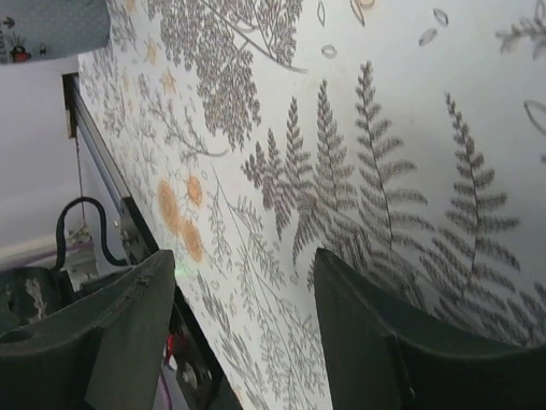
1. For the log: distance between the point at x=234, y=396 and the point at x=242, y=131?
A: 18.1 cm B: 11.5 cm
A
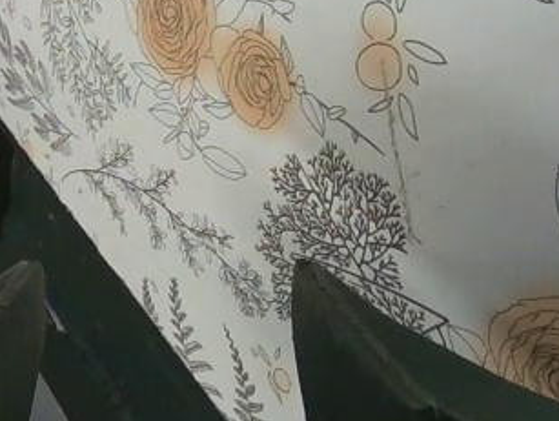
2. For the log: distance between the point at x=79, y=19 and the point at x=153, y=277?
A: 17.3 cm B: 10.1 cm C: 29.7 cm D: 5.9 cm
B
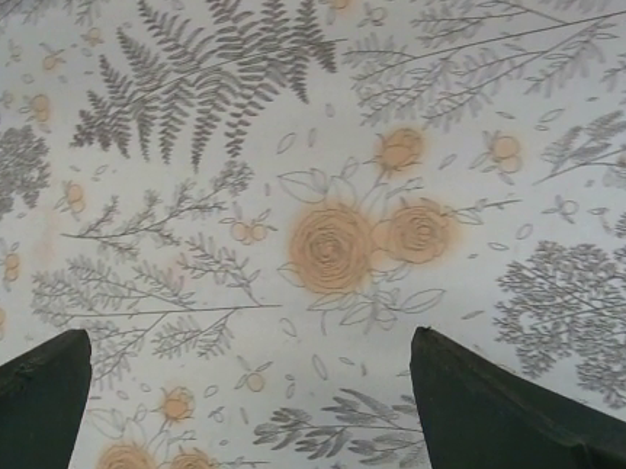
3. For the log: distance between the point at x=420, y=25 and the point at x=562, y=296?
A: 23.3 cm B: 4.6 cm C: 13.6 cm D: 7.9 cm
C
